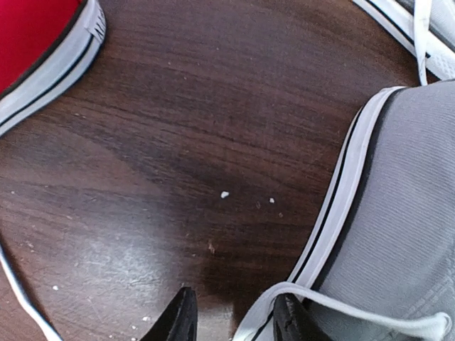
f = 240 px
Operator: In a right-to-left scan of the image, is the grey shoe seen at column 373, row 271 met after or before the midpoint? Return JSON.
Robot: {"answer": "before"}
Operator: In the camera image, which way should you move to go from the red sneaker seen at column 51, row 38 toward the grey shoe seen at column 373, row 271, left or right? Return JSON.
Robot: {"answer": "right"}
